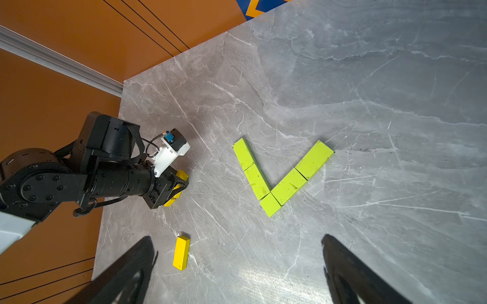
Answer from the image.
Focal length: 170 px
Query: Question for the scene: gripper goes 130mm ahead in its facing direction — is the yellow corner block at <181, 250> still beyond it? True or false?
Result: True.
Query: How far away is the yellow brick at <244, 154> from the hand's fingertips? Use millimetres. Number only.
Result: 266
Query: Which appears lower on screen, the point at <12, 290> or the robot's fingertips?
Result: The point at <12, 290>.
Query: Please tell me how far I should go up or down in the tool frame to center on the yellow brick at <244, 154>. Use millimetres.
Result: 82 down
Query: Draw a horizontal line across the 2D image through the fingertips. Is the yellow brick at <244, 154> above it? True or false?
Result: True.
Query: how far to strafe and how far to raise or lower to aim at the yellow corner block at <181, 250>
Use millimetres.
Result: 133 to the left; 287 down
